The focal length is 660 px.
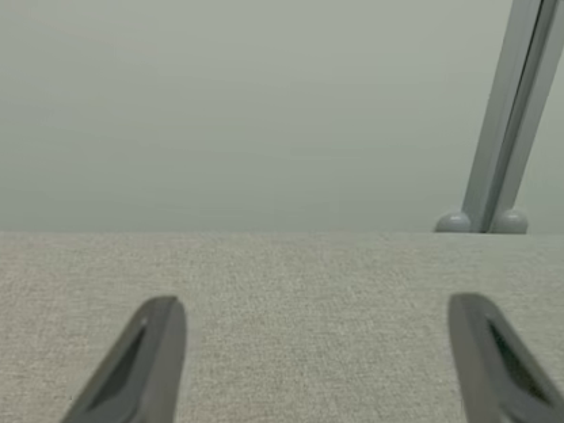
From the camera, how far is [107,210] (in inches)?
26.75

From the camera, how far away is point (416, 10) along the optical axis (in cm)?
62.2

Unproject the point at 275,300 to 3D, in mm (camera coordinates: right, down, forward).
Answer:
(-2, 44, 323)

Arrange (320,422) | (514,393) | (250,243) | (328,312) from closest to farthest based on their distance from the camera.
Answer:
(514,393) < (320,422) < (328,312) < (250,243)

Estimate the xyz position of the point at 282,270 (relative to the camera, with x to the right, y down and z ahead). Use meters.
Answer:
(0.001, 0.032, 0.355)

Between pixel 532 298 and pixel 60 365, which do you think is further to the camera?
pixel 532 298

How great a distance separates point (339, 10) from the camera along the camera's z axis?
2.018 feet

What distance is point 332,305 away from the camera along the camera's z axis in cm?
32.0

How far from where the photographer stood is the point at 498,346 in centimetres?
9.1

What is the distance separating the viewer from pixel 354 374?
270 mm

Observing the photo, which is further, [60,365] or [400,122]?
[400,122]

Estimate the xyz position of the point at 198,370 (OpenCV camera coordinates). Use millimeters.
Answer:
(-33, 65, 268)

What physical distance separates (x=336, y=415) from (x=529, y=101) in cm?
53.1

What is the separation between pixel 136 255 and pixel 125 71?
30.4 cm

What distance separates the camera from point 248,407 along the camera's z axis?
0.250 metres

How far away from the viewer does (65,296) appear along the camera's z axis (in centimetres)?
32.0

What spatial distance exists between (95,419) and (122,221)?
62.3cm

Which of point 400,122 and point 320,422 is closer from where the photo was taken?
point 320,422

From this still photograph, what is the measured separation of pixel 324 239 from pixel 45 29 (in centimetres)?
34.7

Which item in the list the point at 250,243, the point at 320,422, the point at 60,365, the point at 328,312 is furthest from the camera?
the point at 250,243

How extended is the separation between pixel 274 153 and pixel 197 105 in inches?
3.48

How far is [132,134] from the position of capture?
0.648 meters

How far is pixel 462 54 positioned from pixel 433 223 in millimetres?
184
